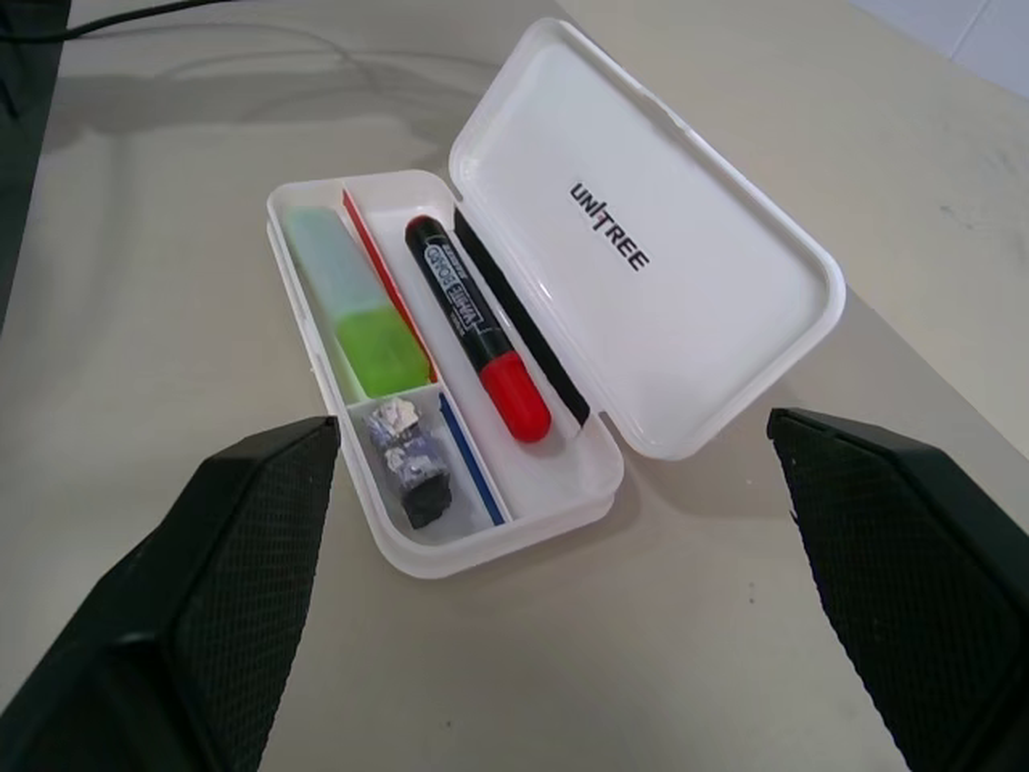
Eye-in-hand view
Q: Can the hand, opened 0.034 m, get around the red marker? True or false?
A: True.
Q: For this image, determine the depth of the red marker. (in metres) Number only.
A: 0.244
